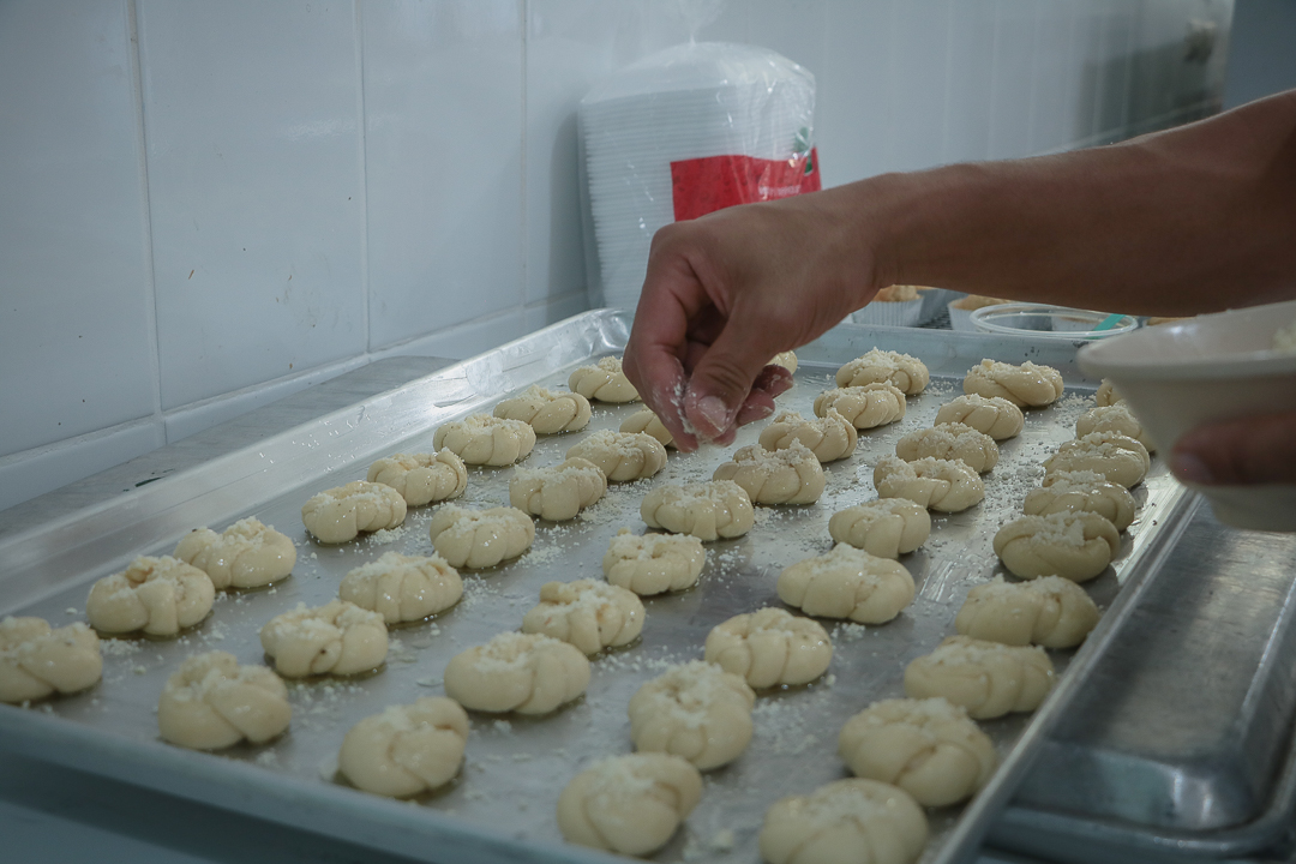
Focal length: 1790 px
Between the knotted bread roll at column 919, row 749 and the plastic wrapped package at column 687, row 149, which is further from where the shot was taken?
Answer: the plastic wrapped package
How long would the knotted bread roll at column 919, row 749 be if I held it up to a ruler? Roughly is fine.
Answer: approximately 63 mm
